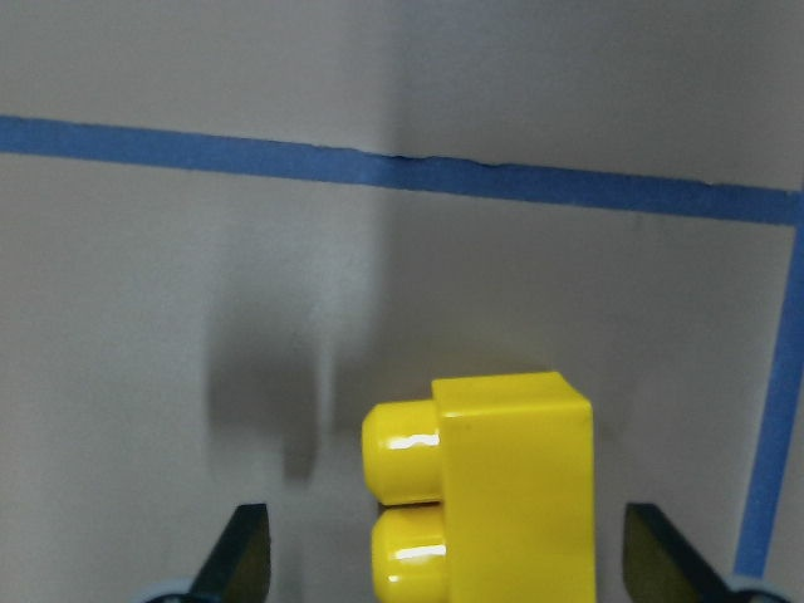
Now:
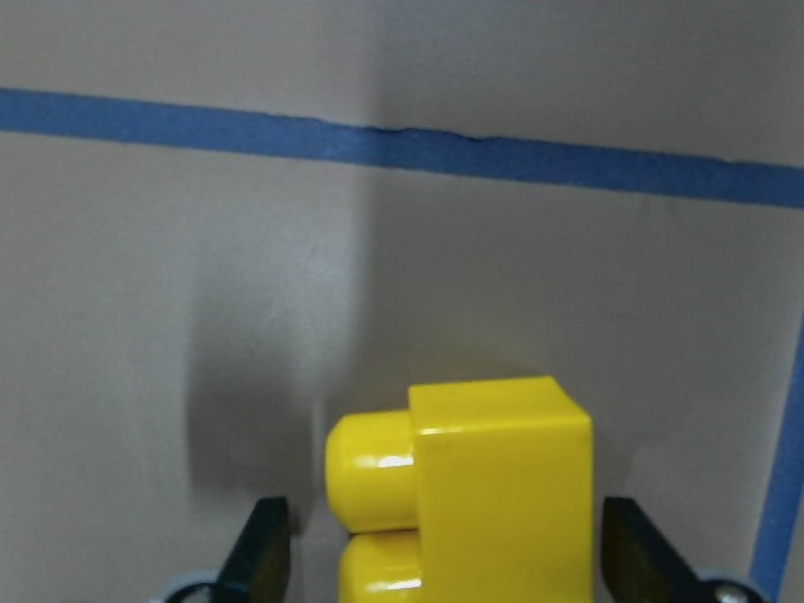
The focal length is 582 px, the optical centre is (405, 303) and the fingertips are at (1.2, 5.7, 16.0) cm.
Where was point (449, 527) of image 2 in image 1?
[470, 500]
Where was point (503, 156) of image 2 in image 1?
[514, 180]
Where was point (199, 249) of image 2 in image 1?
[250, 260]
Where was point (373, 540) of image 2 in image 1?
[403, 513]
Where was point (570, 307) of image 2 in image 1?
[573, 309]
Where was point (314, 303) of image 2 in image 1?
[350, 307]
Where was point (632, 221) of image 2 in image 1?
[627, 236]
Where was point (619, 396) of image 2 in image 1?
[617, 387]
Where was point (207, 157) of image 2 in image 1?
[259, 182]
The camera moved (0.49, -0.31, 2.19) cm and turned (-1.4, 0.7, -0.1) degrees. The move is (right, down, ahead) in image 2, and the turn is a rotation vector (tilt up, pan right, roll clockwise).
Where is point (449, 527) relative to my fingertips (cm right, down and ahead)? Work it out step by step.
In image 1: (470, 500)
Lens distortion: small
Corrected for the turn = (470, 500) rotated by (1.4, -0.7, 0.1) degrees = (462, 484)
Disparity in y = 484 - 527 = -43 px
Pixels from centre = 484 - 303 = 181 px
Depth = (focal length * move down - pixels from centre * move ahead) / disparity = (582 * (-0.31) - 181 * 2.19) / (-43) = (-180.42 - 396.39) / (-43) = -576.81 / (-43) = 13.4 cm
Right of the camera = (x - centre x) * depth / focal length = (449 - 405) * 13.4 / 582 = 1.0 cm
Down from the camera = (y - centre y) * depth / focal length = (527 - 303) * 13.4 / 582 = 5.2 cm
Offset = (right, down, depth) - fingertips = (1.0, 5.2, 13.4) - (1.2, 5.7, 16.0) = (-0.2, -0.5, -2.6) cm
Between the fingers? maybe
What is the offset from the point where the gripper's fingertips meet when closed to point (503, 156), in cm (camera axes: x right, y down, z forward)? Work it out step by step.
In image 1: (514, 180)
Lens distortion: small, but the shift is too small to rely on once the turn is undone
Estimated depth ≈ 14.4 cm
Right of the camera = (x - centre x) * depth / focal length = (503 - 405) * 14.4 / 582 = 2.4 cm
Down from the camera = (y - centre y) * depth / focal length = (156 - 303) * 14.4 / 582 = -3.6 cm
Offset = (right, down, depth) - fingertips = (2.4, -3.6, 14.4) - (1.2, 5.7, 16.0) = (1.2, -9.3, -1.6) cm
Between the fingers? no
